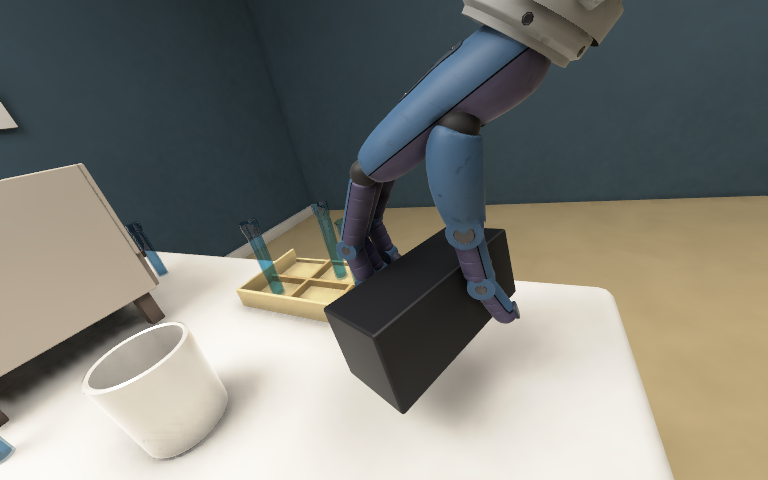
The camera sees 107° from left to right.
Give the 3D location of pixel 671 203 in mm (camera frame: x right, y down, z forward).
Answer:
(1938, -246, 1919)

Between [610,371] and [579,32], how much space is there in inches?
9.34

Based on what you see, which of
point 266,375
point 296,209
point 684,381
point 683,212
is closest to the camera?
point 266,375

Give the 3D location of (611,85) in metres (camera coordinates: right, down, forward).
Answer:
(1.467, -0.996, 1.836)

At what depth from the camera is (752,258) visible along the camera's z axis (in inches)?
52.23

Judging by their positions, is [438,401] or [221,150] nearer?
[438,401]

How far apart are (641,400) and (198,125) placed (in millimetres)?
2827

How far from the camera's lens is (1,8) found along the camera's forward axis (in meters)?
1.418

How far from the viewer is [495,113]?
0.426ft

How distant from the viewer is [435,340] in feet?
0.547

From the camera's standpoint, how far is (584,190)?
7.127 feet

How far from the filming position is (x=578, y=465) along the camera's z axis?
174 millimetres

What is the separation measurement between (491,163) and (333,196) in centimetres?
171.9

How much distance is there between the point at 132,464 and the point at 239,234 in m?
2.615

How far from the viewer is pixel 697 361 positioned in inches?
37.82

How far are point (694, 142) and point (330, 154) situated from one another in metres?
2.808

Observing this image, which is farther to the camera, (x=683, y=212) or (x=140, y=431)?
(x=683, y=212)

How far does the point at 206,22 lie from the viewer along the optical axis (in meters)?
2.292

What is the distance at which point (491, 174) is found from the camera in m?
2.405

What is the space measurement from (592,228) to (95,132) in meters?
3.156

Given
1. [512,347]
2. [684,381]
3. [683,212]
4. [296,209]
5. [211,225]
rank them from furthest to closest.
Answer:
[296,209], [211,225], [683,212], [684,381], [512,347]

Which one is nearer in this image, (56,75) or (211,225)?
(56,75)

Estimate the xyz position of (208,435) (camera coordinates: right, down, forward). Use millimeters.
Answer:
(-150, 167, 243)
